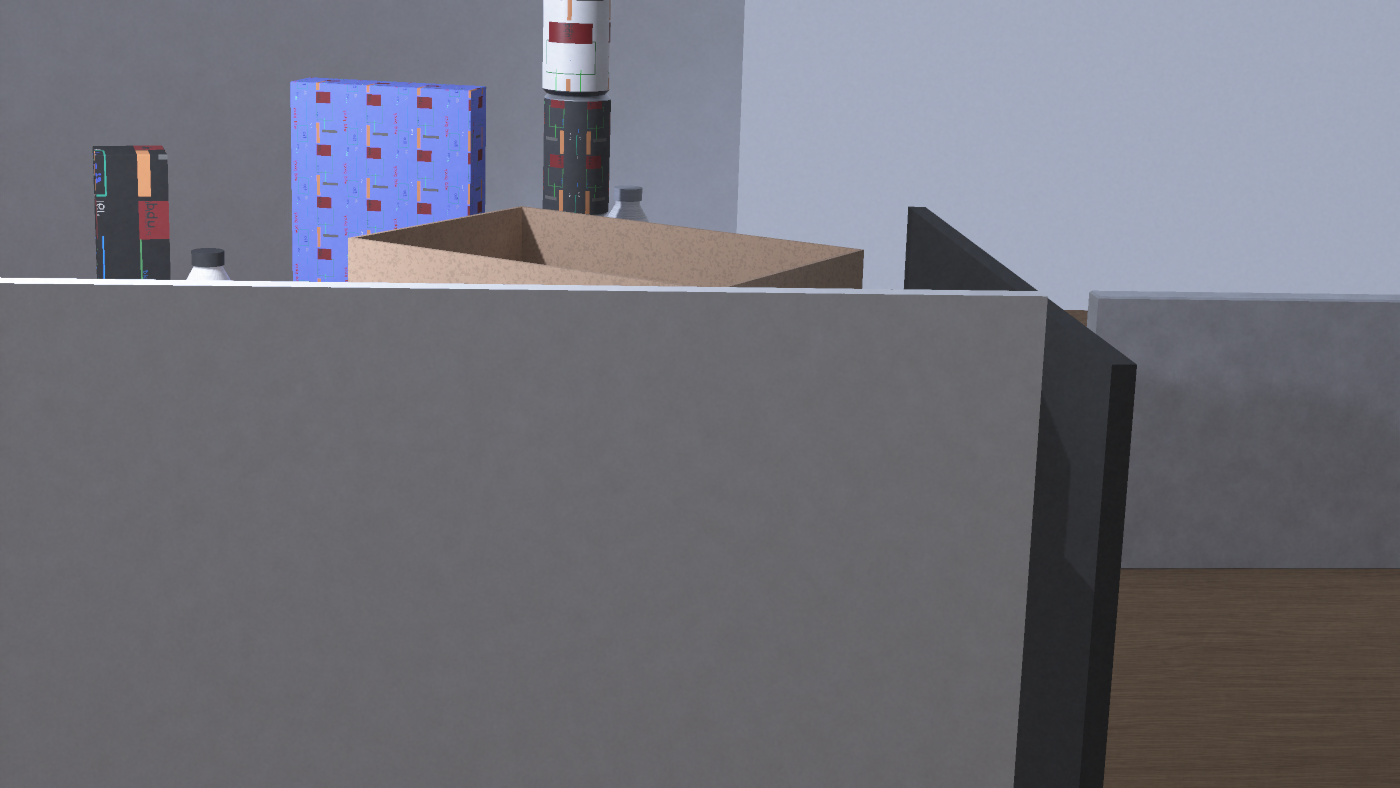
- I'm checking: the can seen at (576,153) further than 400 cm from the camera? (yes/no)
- no
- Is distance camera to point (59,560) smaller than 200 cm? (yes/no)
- yes
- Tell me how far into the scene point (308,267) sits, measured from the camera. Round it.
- 221 cm
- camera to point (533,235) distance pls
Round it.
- 212 cm
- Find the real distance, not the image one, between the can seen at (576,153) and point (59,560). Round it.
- 76 cm
